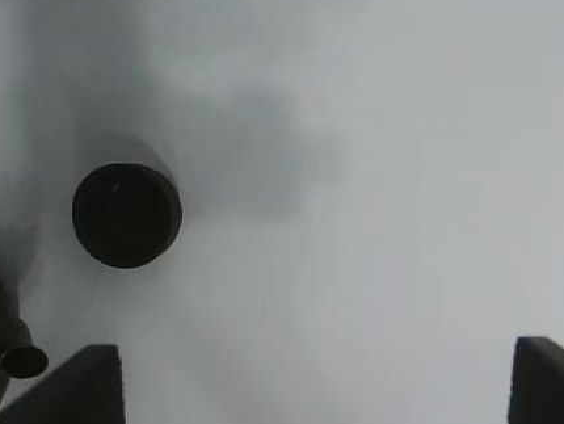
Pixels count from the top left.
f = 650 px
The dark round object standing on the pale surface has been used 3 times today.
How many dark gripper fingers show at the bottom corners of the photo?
Two
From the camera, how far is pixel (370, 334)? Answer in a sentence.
I'd say 322 mm.
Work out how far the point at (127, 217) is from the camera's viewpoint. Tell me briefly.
Approximately 316 mm.
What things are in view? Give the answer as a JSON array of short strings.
["dark round cup-like object", "dark rod-like object with a round end", "two dark gripper fingers", "pale surface"]
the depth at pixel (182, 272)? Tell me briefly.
336 mm.
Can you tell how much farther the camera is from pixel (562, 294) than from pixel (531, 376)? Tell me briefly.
195 mm farther.
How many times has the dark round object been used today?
3 times
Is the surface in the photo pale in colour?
Yes, it is.
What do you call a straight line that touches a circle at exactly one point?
A line that touches a circle at exactly one point is called a tangent.
